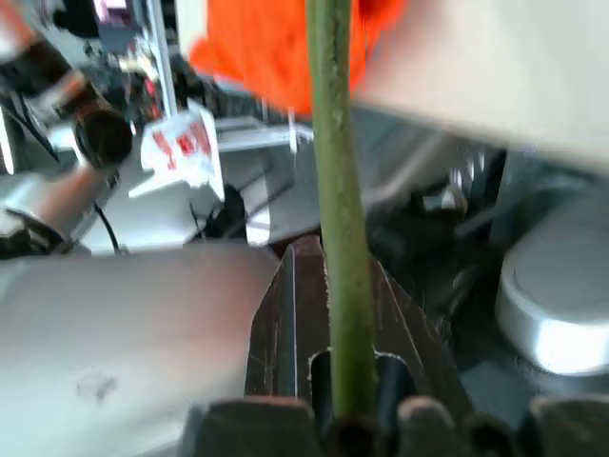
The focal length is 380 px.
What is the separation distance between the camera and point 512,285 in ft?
0.811

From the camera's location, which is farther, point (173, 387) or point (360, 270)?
point (173, 387)

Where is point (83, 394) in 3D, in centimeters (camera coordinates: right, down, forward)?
(-10.2, 7.8, 17.4)

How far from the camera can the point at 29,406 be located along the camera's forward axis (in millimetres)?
170

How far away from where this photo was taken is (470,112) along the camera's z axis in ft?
0.488

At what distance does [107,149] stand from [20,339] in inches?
8.87

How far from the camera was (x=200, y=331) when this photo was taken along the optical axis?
205 millimetres

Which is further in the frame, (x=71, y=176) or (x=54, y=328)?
(x=71, y=176)

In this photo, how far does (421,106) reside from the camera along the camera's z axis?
172 millimetres

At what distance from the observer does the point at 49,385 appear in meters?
0.177

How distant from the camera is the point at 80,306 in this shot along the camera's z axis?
21.6 centimetres

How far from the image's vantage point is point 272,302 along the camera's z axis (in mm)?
70

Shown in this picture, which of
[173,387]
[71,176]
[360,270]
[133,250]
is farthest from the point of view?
[71,176]

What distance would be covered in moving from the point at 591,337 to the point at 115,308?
0.272 m

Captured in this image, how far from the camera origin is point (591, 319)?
0.213m

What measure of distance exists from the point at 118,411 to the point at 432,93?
201mm

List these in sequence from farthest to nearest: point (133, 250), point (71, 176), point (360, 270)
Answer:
point (71, 176)
point (133, 250)
point (360, 270)

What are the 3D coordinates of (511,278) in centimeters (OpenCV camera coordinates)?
(14.2, 3.4, 25.1)

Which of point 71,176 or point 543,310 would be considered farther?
point 71,176

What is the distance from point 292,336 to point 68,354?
0.179 m

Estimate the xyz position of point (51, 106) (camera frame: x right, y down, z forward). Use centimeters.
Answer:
(-23.3, -11.4, 34.9)

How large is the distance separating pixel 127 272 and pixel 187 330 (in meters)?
0.066

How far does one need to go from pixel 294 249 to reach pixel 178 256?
191mm
